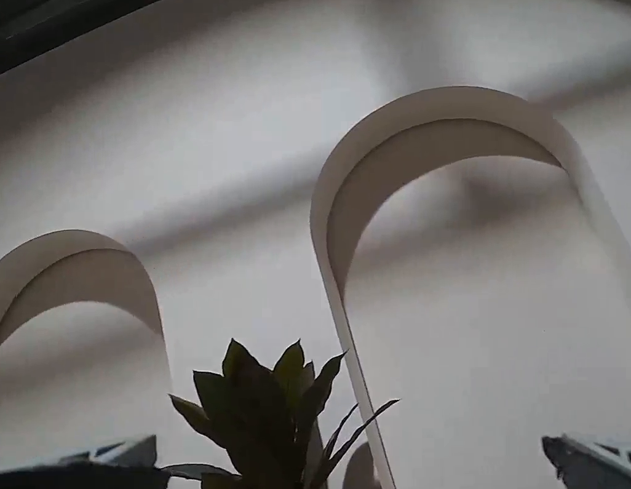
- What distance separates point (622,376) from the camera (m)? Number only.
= 1.522
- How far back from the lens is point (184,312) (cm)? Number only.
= 173.3
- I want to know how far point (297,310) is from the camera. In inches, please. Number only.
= 64.5
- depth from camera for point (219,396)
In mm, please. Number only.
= 1252
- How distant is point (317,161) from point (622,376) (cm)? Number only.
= 106.4
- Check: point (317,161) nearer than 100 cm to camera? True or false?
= False.
